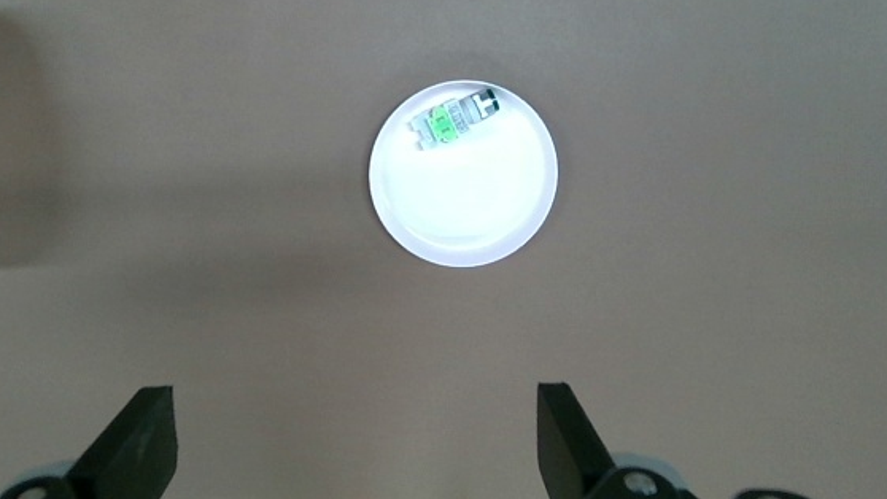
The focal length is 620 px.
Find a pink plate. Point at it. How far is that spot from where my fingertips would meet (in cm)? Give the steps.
Where the fingertips would meet: at (355, 396), depth ≈ 16.4 cm
Pink plate: at (472, 208), depth ≈ 61.9 cm
Ahead = object depth − fingertip depth = 61.9 − 16.4 = 45.5 cm
Right of the fingertips ≈ 8.8 cm
Down from the fingertips ≈ -2.3 cm
Total distance = √(ahead² + right² + down²) = √(45.5² + 8.8² + (-2.3)²) = 46.4 cm
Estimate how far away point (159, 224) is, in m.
0.619
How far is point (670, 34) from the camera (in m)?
0.602
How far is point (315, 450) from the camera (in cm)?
65.4
